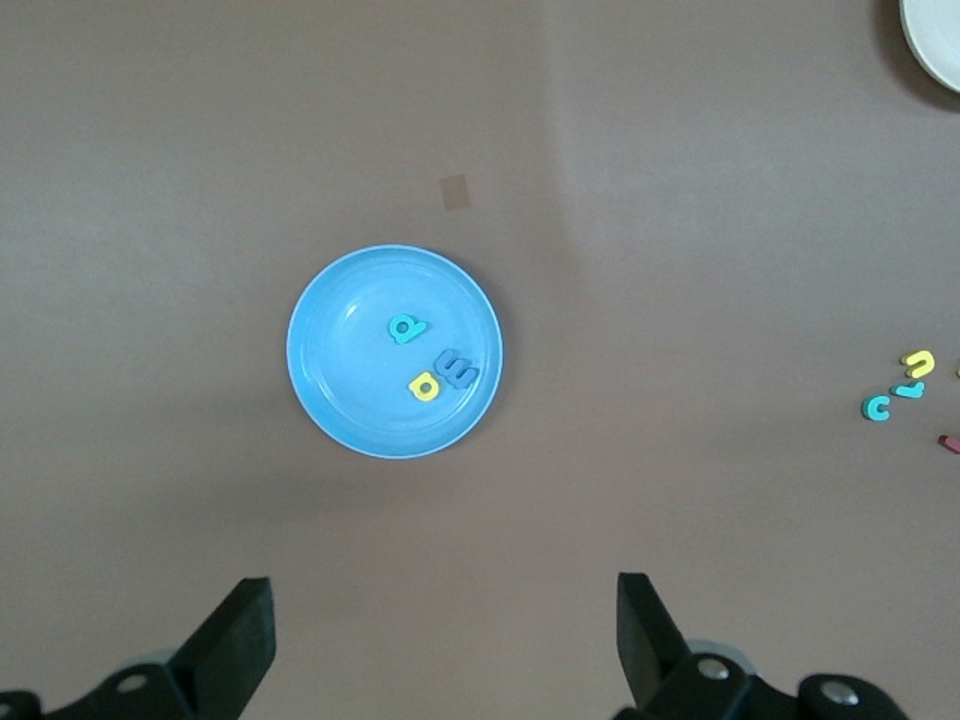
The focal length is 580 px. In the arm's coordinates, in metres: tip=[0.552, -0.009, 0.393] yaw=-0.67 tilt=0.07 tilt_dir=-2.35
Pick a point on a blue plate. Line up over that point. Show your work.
Blue plate: at (392, 314)
Going straight down, the gripper lands at: (477, 366)
Error right in the picture ≈ -0.079 m
Error up in the picture ≈ 0.051 m
Picture right, in the arm's axes = (cos(yaw), sin(yaw)) = (cos(-0.67), sin(-0.67)) = (0.784, -0.621)
Picture up, in the arm's axes = (-sin(yaw), cos(yaw)) = (0.621, 0.784)
Move = error right × picture right + error up × picture up = -0.079 × (0.784, -0.621) + 0.051 × (0.621, 0.784) = (-0.030, 0.089) m
Target = tip + move = (0.552, -0.009) + (-0.030, 0.089) = (0.522, 0.080) m
Length of the move = √((-0.030)² + 0.089²) = 0.094 m
Lined up already (within 0.02 m)? 0.094 ≥ 0.02, so no
